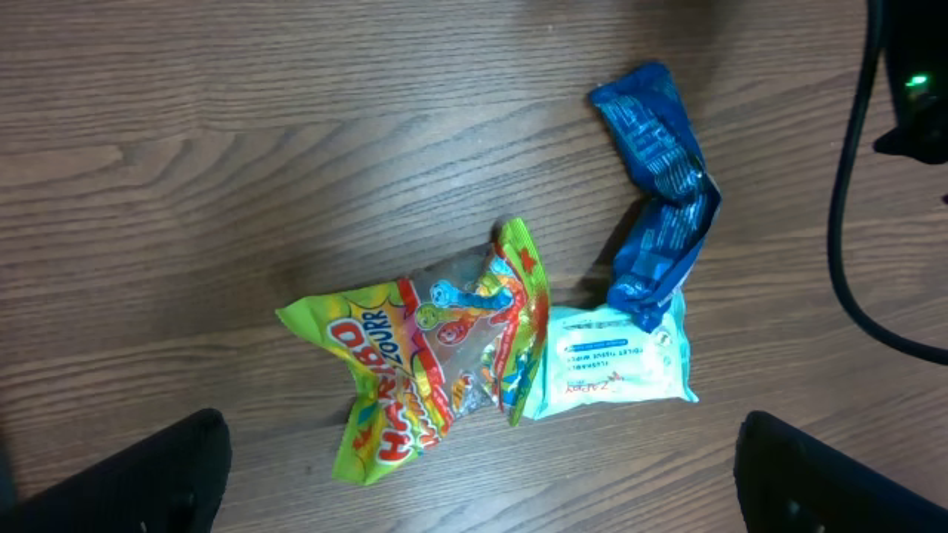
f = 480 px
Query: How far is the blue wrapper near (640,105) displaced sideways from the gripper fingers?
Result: The left/right gap between the gripper fingers and the blue wrapper near (640,105) measures 108 mm to the right.
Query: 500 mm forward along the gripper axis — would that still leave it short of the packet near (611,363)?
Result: Nope
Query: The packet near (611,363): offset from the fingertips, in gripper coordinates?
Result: In gripper coordinates, the offset from the fingertips to the packet near (611,363) is 93 mm to the right, 133 mm down and 199 mm forward.
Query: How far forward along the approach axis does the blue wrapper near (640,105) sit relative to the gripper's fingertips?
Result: The along-axis distance from the fingertips to the blue wrapper near (640,105) works out to 260 mm.
